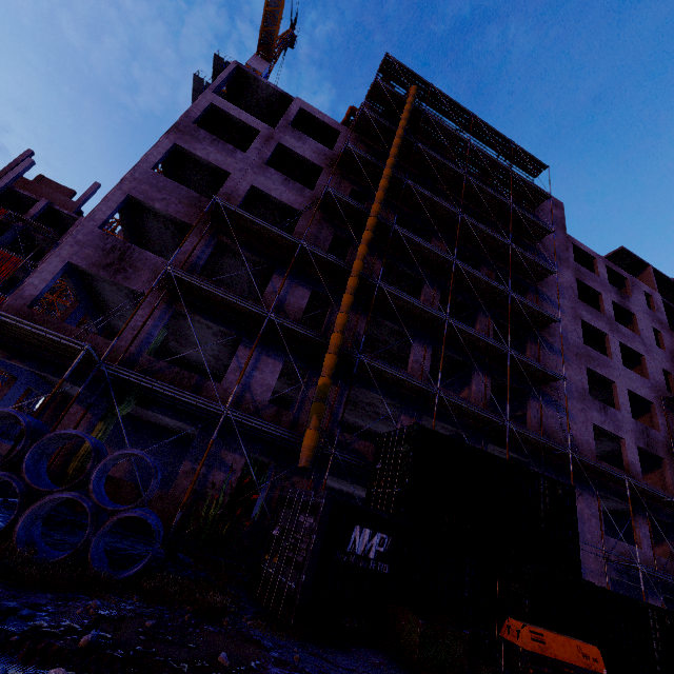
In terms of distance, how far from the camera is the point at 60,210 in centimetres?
3697

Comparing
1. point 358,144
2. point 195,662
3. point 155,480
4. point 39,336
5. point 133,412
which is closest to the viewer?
point 195,662

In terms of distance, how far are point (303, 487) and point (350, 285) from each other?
8201 mm

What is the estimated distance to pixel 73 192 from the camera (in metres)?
46.0

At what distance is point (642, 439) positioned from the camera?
22.2 meters

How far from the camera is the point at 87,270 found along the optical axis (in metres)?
12.8

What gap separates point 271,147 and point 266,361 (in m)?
12.6

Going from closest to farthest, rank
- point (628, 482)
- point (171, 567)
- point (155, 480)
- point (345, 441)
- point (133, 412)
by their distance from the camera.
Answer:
point (155, 480) < point (171, 567) < point (345, 441) < point (133, 412) < point (628, 482)

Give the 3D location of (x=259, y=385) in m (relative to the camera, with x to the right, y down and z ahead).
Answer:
(-3.13, 1.98, 13.62)

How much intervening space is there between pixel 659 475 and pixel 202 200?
32.9 meters

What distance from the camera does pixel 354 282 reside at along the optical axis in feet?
47.0

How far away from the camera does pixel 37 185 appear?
4075 centimetres

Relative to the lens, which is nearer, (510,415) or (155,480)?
(155,480)

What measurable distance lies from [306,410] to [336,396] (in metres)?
1.40

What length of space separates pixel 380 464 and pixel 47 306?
2479 cm

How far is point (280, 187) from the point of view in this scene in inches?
711

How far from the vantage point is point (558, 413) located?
19953 mm

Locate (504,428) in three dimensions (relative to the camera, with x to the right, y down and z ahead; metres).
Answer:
(8.21, 4.45, 16.47)

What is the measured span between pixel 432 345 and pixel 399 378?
162 inches

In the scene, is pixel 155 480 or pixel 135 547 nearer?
pixel 155 480

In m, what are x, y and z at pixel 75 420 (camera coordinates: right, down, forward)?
(-8.44, 2.70, 10.87)

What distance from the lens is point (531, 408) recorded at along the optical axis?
19219mm

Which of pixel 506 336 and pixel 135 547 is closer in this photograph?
pixel 135 547
